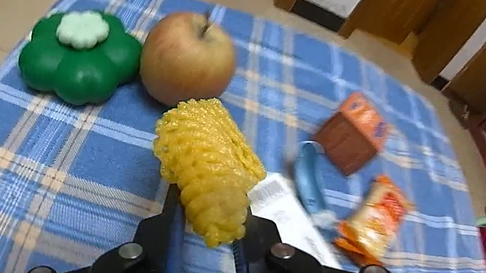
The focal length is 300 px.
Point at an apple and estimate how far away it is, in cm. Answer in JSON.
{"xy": [188, 61], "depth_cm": 18.8}
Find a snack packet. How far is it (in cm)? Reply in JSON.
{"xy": [368, 231], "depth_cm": 18.3}
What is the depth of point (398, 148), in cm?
28.9
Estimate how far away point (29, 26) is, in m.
0.999
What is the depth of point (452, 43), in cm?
170.3
